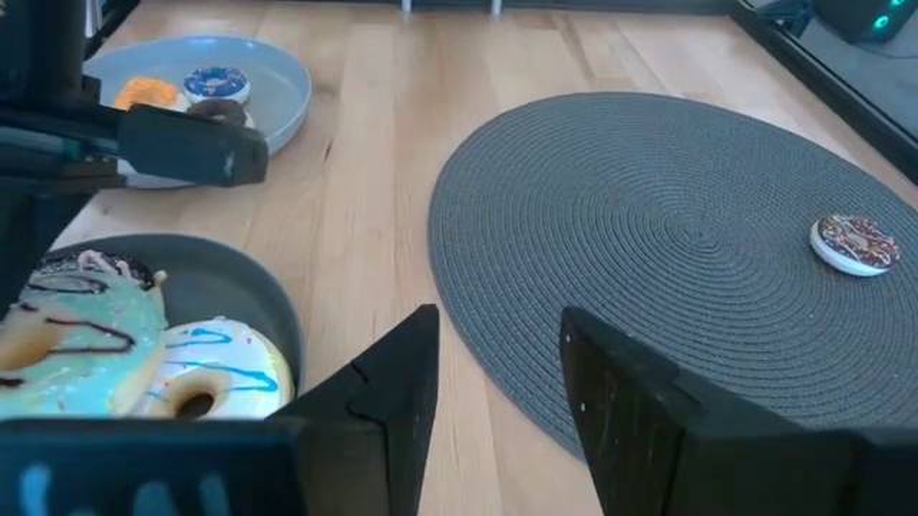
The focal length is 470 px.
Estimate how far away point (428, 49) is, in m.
0.48
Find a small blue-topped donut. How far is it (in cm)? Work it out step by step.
Position in the image: (215, 80)
Edge pixels: (184, 84), (248, 84)
Size in pixels = 248 - 184 = 64 px
Physical size ~ 4.8 cm
Distance = focal length * physical size / size in pixels = 470 * 4.8 / 64 = 35.2 cm
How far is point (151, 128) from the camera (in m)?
0.15
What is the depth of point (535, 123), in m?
0.40
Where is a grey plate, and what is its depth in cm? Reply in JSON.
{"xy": [164, 59], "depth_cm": 41.0}
